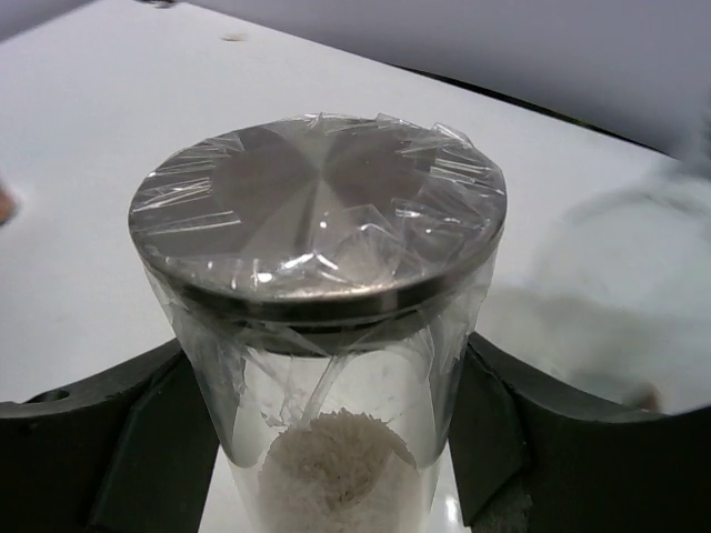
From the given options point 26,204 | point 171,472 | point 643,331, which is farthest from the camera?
point 26,204

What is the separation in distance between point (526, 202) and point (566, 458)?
417mm

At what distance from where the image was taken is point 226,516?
0.868 feet

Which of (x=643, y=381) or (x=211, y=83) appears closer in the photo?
(x=643, y=381)

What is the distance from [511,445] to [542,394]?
0.011m

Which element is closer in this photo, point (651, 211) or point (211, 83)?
point (651, 211)

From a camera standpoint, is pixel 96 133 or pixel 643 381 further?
pixel 96 133

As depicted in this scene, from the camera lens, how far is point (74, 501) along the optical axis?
0.216 feet

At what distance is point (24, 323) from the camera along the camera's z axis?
343 millimetres

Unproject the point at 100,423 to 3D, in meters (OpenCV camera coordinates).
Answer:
(-0.041, 0.024, 0.069)

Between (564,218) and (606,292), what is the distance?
8.9 centimetres

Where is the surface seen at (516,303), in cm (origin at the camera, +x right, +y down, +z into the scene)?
(13.5, 2.6, 36.6)

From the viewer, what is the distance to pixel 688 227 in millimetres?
425

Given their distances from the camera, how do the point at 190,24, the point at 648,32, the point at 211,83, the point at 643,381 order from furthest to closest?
1. the point at 190,24
2. the point at 211,83
3. the point at 648,32
4. the point at 643,381

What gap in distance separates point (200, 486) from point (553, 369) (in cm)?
28.6

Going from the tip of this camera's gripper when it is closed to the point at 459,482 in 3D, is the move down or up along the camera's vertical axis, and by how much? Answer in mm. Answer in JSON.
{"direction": "down", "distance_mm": 41}

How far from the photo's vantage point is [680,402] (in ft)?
1.037

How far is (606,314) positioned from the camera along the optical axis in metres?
0.361

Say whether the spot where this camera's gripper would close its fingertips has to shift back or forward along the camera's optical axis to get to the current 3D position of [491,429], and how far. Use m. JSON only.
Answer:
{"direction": "back", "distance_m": 0.058}

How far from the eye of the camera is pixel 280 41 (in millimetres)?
626

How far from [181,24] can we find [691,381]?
0.764 metres

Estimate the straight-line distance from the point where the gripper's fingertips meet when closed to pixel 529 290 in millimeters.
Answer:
273

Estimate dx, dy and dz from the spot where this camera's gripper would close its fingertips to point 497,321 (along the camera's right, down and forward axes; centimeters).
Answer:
(12.1, 2.3, 20.5)

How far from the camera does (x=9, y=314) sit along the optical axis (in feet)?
1.139

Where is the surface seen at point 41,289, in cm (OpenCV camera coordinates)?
(-26.5, 1.4, 36.2)

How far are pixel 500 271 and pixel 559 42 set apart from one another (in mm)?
318

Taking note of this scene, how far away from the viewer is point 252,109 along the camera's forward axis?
524mm
